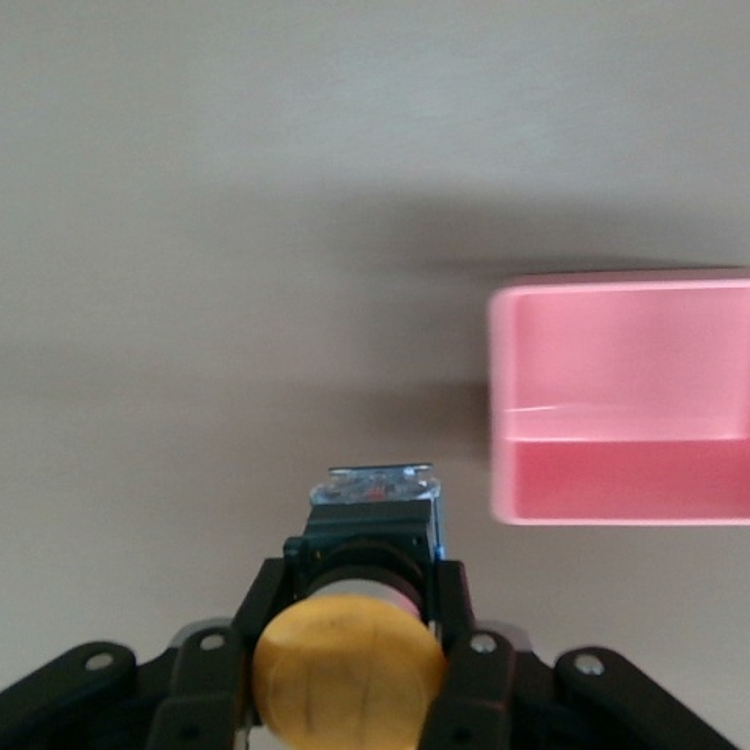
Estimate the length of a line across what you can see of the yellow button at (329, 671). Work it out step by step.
Physical span ≈ 3.7 cm
Endpoints: (253, 671), (442, 671)
Span in the image = 442 - 253 = 189 px
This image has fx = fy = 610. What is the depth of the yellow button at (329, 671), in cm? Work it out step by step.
Distance = focal length · physical span / span in the image = 610 · 3.7 / 189 = 11.9 cm
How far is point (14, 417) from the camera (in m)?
0.357
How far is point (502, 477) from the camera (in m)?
0.282
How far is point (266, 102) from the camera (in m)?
0.290
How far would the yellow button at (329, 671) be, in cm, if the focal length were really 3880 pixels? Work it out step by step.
Distance = focal length · physical span / span in the image = 3880 · 3.7 / 189 = 76.0 cm
